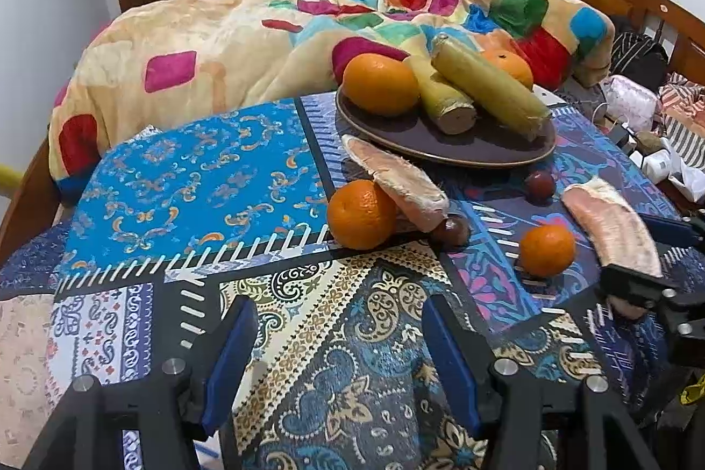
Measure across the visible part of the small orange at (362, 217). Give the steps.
Real size: about 3.6 cm
Edges: (337, 190), (383, 241)
Apparent size = sqrt((383 - 337)^2 + (241 - 190)^2) = 69 px
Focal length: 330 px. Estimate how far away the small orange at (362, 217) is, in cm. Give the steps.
Distance from the camera = focal length * real size / apparent size = 330 * 3.6 / 69 = 17.2 cm
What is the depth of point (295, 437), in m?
0.111
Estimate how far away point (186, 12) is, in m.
0.579
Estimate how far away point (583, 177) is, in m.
0.225
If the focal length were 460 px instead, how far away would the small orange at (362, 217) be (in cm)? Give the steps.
Distance from the camera = focal length * real size / apparent size = 460 * 3.6 / 69 = 24.0 cm
